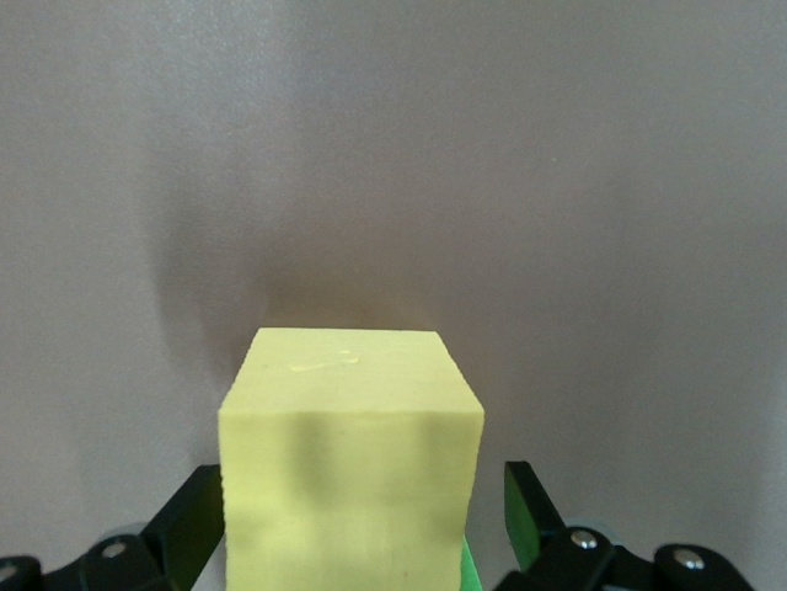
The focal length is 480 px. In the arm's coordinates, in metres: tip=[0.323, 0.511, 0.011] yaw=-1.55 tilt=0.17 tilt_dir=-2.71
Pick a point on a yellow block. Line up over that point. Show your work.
Yellow block: at (351, 456)
Spot straight below the gripper: (364, 447)
Gap right in the image ~ -0.003 m
Gap up in the image ~ 0.038 m
Image right, in the arm's axes = (cos(yaw), sin(yaw)) = (cos(-1.55), sin(-1.55)) = (0.021, -1.000)
Image up, in the arm's axes = (-sin(yaw), cos(yaw)) = (1.000, 0.021)
Move = gap right * image right + gap up * image up = -0.003 * (0.021, -1.000) + 0.038 * (1.000, 0.021) = (0.038, 0.004) m
New position = tip + move = (0.323, 0.511) + (0.038, 0.004) = (0.361, 0.515) m
Length of the move = sqrt(0.038**2 + 0.004**2) = 0.038 m
Lined up before moving (within 0.02 m)? 0.038 >= 0.02, so no
